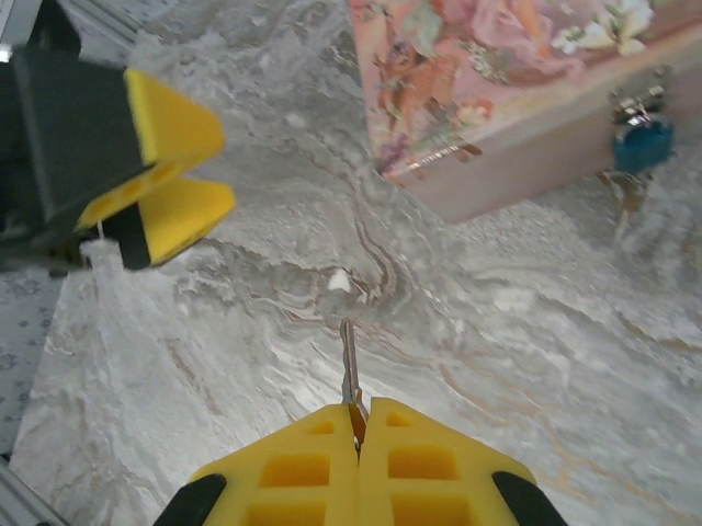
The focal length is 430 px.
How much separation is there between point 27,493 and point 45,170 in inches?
23.75

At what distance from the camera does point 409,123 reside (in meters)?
0.225

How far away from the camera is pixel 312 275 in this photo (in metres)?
0.355

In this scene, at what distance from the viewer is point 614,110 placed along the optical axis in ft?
0.622

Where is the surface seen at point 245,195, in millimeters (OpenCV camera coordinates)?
(-109, -69, 434)

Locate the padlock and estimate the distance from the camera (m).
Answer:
[644, 143], 0.200 m

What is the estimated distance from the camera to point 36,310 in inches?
26.32

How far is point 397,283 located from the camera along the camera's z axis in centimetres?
30.6

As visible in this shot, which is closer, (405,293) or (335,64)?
(405,293)

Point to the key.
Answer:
(348, 356)

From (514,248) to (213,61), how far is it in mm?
466

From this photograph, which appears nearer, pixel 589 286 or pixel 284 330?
pixel 589 286

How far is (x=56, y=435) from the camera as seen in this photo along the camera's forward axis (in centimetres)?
53.7

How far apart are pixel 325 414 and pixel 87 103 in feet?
0.428

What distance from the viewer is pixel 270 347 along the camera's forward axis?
362mm

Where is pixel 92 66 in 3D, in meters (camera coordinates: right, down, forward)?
(-0.087, -0.066, 0.142)

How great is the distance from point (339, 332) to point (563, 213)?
17.4 centimetres

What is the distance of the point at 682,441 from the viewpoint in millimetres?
197

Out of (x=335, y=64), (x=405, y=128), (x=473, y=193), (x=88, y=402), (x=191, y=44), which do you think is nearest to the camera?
(x=405, y=128)
